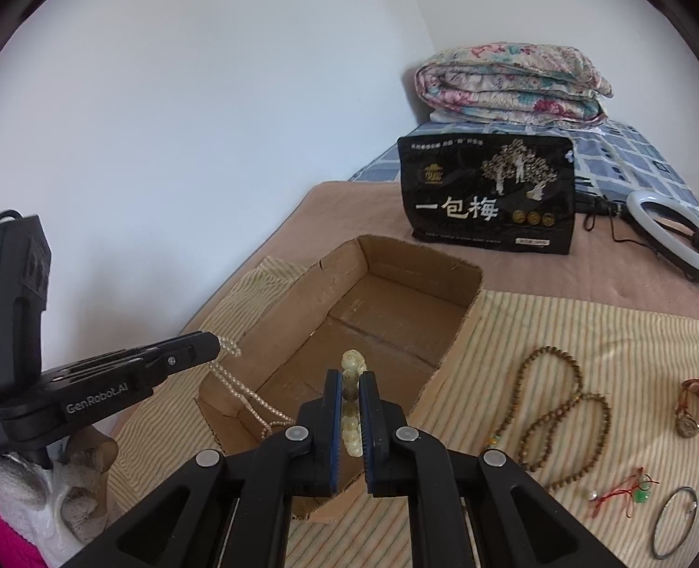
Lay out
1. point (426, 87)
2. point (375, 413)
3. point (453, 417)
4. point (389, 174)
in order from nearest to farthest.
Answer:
point (375, 413) < point (453, 417) < point (389, 174) < point (426, 87)

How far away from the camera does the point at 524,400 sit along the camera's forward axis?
0.651ft

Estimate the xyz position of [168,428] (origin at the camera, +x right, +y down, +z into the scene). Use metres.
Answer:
(-0.239, 0.186, 0.286)

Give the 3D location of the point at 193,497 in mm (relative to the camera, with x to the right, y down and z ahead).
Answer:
(-36, 49, 45)

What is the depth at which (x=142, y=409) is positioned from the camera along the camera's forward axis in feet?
1.036

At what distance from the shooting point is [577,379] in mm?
188

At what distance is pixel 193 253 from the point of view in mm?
445

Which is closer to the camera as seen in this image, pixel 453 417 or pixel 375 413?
pixel 375 413

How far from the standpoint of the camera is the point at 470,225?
35.2 cm

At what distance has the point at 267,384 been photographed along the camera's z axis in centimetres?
28.7

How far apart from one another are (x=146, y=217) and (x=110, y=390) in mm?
394

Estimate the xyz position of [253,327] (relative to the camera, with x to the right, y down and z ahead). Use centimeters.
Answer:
(-9.7, 4.3, 27.7)

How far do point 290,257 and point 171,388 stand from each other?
0.286 m

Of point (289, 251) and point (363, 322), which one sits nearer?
point (363, 322)

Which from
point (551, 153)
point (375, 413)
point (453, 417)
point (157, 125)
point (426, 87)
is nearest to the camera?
point (375, 413)

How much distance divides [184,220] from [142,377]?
40.8 cm

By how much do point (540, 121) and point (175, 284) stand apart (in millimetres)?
1175

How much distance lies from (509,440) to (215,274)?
1.672 feet

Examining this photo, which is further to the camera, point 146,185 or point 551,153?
point 146,185

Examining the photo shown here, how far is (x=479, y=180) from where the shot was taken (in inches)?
12.68

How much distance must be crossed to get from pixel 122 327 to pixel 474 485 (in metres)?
0.499

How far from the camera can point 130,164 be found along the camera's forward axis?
315mm

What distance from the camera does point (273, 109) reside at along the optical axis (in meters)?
0.505
